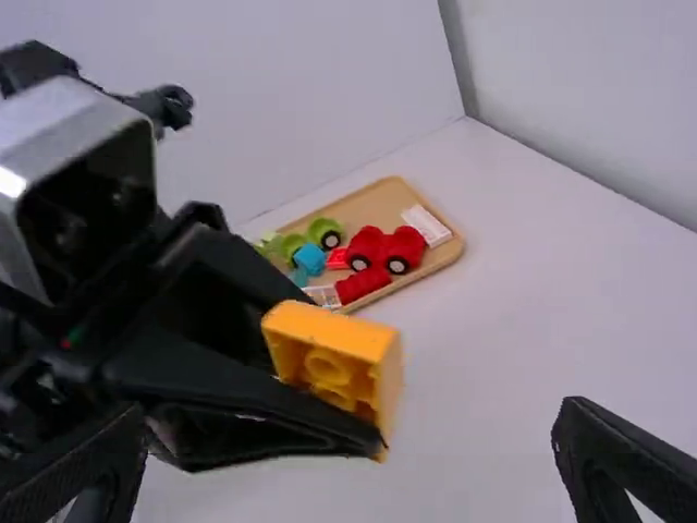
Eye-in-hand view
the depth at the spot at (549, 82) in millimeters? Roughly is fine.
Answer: 564 mm.
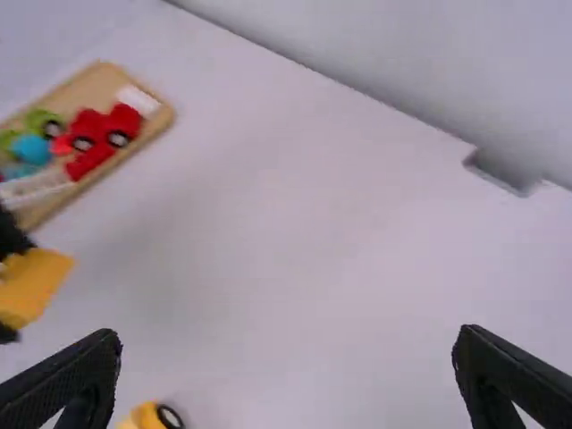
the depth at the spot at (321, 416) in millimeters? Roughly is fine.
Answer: 257 mm.
